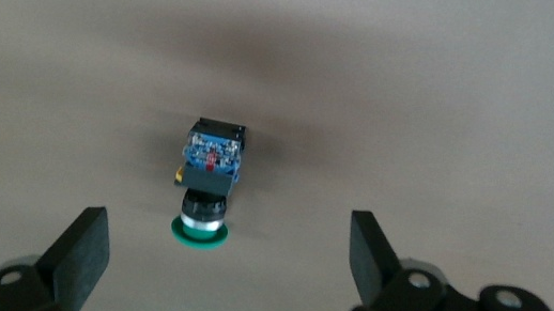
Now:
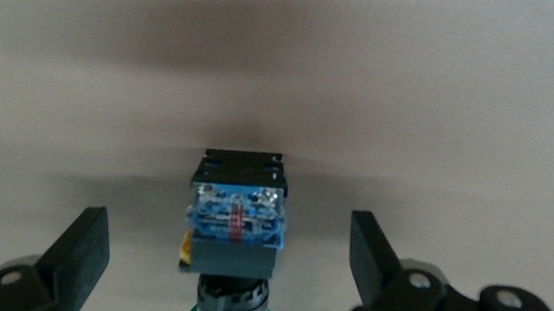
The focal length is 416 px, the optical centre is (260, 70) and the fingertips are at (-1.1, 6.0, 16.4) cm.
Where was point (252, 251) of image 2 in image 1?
[218, 178]
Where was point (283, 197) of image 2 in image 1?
[241, 149]
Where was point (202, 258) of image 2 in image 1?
[189, 179]
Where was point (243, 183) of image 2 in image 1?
[219, 136]
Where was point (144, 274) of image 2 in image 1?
[150, 192]
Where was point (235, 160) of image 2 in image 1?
[216, 125]
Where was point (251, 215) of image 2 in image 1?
[220, 156]
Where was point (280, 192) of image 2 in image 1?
[239, 145]
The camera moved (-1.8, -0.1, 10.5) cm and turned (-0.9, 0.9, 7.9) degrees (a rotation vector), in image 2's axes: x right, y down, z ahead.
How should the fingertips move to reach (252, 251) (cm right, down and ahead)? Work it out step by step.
Match in image 1: (218, 178)
Lens distortion: small
Without the rotation = (218, 178) rotated by (0.9, -0.9, -7.9) degrees = (226, 176)
Shift in y = 176 − 251 = -75 px
Pixels from centre = 176 − 70 = 106 px
Depth = (focal length × move down − pixels from centre × move ahead) / shift = (416 × (-0.1) − 106 × 10.5) / (-75) = (-41.6 − 1113) / (-75) = -1154.6 / (-75) = 15.4 cm
Right of the camera = (x − centre x) × depth / focal length = (252 − 260) × 15.4 / 416 = -0.3 cm
Down from the camera = (y − centre y) × depth / focal length = (251 − 70) × 15.4 / 416 = 6.7 cm
From the fingertips = (right, down, depth) − fingertips = (-0.3, 6.7, 15.4) − (-1.1, 6.0, 16.4) = (0.8, 0.7, -1.0) cm
Between the fingers? yes
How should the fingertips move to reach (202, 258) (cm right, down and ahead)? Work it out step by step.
Match in image 1: (189, 179)
Lens distortion: small
Without the rotation = (189, 179) rotated by (0.9, -0.9, -7.9) degrees = (198, 181)
Shift in y = 181 − 258 = -77 px
Pixels from centre = 181 − 70 = 111 px
Depth = (focal length × move down − pixels from centre × move ahead) / shift = (416 × (-0.1) − 111 × 10.5) / (-77) = (-41.6 − 1165.5) / (-77) = -1207.1 / (-77) = 15.7 cm
Right of the camera = (x − centre x) × depth / focal length = (202 − 260) × 15.7 / 416 = -2.2 cm
Down from the camera = (y − centre y) × depth / focal length = (258 − 70) × 15.7 / 416 = 7.1 cm
From the fingertips = (right, down, depth) − fingertips = (-2.2, 7.1, 15.7) − (-1.1, 6.0, 16.4) = (-1.1, 1.1, -0.7) cm
Between the fingers? maybe
